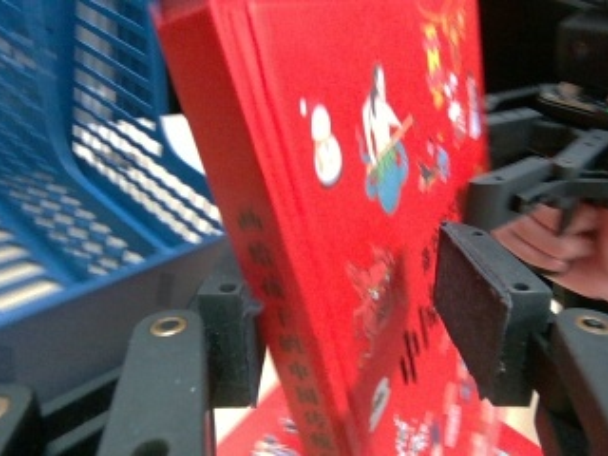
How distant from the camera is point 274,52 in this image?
66mm

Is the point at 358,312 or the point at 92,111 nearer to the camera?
the point at 358,312

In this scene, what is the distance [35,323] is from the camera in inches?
7.14

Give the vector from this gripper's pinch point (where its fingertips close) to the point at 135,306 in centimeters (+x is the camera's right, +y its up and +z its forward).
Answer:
(-10.7, -3.7, 12.0)

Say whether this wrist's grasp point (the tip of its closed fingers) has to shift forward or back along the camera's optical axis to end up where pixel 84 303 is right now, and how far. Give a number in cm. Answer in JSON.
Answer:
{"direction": "forward", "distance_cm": 8.6}

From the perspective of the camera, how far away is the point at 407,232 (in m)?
0.124

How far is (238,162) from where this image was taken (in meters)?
0.067

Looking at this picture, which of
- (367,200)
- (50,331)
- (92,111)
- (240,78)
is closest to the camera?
(240,78)

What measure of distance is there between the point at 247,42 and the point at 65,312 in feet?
0.586

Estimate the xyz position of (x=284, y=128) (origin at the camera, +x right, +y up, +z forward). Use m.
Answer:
(-0.004, 0.018, 0.075)

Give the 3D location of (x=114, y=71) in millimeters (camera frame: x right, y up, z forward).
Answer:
(-160, 133, 353)

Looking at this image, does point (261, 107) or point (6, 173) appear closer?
point (261, 107)

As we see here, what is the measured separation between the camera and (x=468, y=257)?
8.8 centimetres

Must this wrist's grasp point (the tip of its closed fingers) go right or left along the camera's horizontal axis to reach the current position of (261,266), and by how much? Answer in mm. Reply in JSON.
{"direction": "left", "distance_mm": 21}

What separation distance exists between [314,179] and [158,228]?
315 mm

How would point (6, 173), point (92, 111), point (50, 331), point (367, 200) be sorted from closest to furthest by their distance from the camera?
point (367, 200) → point (50, 331) → point (6, 173) → point (92, 111)

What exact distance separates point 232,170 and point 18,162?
32.2cm

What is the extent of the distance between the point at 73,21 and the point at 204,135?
0.388 m

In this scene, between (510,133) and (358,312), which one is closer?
(358,312)

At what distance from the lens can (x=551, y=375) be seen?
0.067m

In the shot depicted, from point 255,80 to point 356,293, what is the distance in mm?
62

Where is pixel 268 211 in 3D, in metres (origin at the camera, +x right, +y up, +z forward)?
(-0.006, 0.003, 0.068)

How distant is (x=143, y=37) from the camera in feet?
1.063

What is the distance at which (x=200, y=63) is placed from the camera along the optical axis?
2.41 inches

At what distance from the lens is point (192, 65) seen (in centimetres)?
6.2

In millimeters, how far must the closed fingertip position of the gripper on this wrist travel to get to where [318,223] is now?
25
